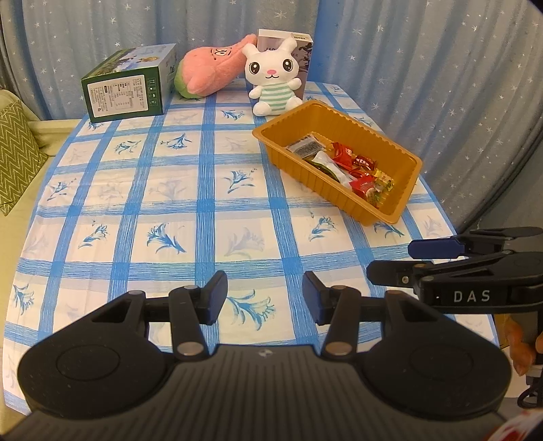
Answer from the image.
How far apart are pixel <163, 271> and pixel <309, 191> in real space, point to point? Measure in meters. 0.269m
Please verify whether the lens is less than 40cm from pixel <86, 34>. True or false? false
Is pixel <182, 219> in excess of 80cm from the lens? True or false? false
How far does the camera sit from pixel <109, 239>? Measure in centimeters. 32.5cm
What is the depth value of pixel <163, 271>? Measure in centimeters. 30.9cm
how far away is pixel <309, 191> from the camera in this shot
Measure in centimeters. 43.1cm
